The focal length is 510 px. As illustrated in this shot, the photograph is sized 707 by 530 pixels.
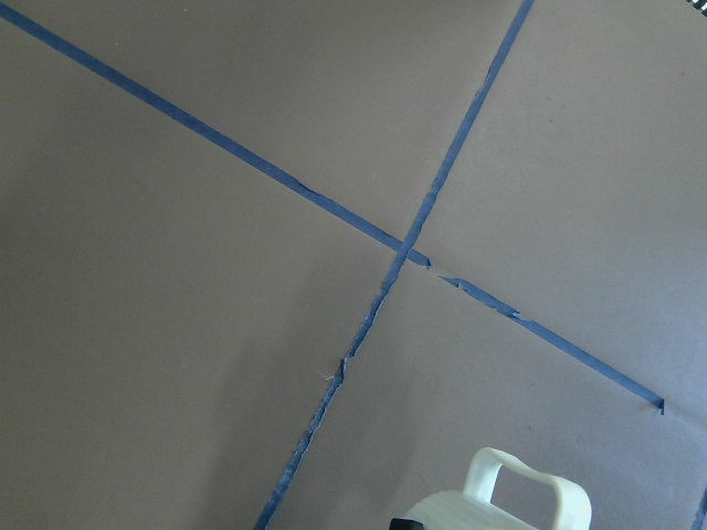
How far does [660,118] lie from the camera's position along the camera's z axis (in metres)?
0.529

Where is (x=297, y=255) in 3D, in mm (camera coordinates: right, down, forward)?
(-46, -10, 424)

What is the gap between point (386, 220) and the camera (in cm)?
44.5

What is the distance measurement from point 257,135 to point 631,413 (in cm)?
43.4

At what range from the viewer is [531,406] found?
46.9 cm

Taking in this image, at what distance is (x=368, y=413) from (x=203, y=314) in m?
0.158

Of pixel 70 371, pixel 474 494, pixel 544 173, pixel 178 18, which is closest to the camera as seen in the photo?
pixel 474 494

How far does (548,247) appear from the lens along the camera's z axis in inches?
19.08

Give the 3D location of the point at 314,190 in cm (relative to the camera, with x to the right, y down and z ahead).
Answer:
(-3.3, -6.5, 43.1)

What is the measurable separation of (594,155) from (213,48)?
1.208 feet

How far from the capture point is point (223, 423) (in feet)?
1.311

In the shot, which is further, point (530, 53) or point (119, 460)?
point (530, 53)

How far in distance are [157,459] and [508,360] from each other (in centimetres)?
30.5

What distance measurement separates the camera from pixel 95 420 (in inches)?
14.83

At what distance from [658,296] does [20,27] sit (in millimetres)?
608

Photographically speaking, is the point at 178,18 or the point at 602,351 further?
the point at 602,351

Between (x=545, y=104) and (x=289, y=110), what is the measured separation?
0.247 meters

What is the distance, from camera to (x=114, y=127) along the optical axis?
39.5cm

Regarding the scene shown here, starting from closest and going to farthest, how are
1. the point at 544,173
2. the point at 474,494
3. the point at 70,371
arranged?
the point at 474,494 < the point at 70,371 < the point at 544,173

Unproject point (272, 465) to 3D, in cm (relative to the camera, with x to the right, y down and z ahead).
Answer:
(-6.5, 15.6, 40.6)

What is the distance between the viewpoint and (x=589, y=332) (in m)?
0.490

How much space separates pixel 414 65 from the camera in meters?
0.462
